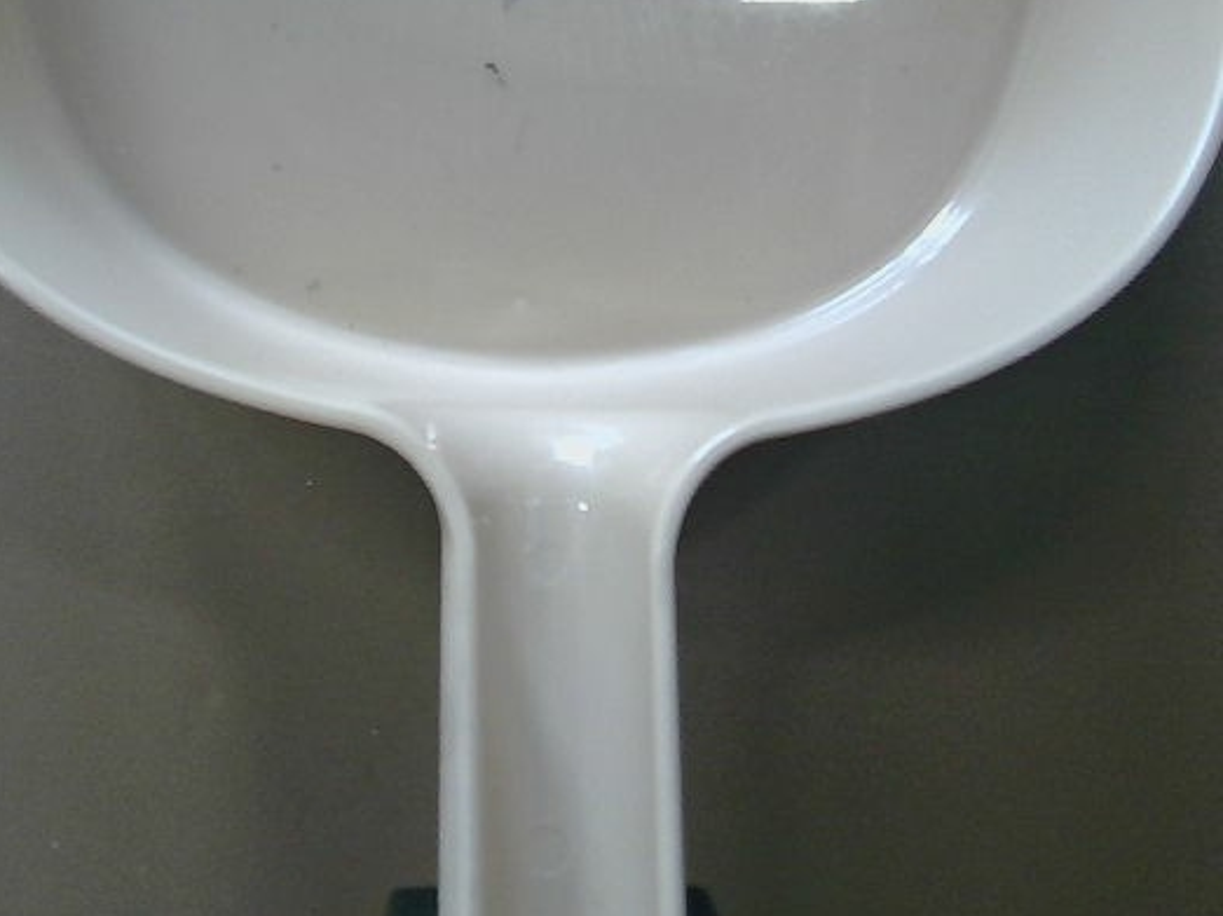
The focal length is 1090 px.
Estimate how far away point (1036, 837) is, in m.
0.213
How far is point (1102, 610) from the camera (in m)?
0.216
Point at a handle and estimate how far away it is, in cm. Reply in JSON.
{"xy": [558, 514], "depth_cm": 13.9}
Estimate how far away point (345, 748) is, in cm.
20.7
